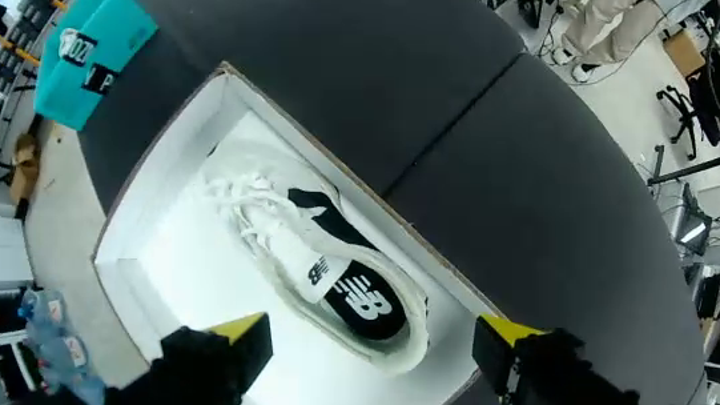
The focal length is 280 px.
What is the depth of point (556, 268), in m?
0.30
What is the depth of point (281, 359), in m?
0.29
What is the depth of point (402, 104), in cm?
32.3
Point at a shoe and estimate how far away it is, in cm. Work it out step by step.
Position in the image: (281, 209)
Opposite edges: (276, 291), (353, 225)
Size in pixels = √((353 - 276)² + (291 - 225)²) = 101 px
True size ≈ 8.6 cm
Depth = focal length × true size / size in pixels = 280 × 8.6 / 101 = 23.8 cm
